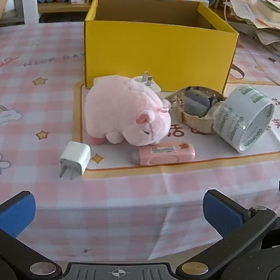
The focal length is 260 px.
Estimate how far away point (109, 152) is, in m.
0.32
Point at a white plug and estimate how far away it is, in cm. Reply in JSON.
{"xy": [74, 160], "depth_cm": 27.2}
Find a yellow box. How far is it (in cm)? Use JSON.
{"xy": [161, 47], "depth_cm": 36.7}
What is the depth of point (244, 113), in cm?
28.2
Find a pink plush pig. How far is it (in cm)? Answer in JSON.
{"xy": [128, 111], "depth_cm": 27.8}
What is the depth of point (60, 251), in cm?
30.0
